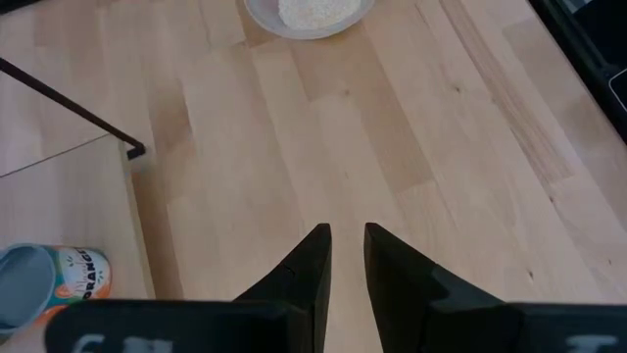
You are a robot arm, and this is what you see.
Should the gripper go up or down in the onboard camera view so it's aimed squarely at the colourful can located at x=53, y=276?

down

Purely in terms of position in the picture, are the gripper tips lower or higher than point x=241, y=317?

higher

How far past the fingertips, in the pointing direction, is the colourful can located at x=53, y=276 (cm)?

10.0 centimeters

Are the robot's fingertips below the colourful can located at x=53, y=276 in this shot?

no

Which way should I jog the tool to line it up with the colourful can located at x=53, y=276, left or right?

left

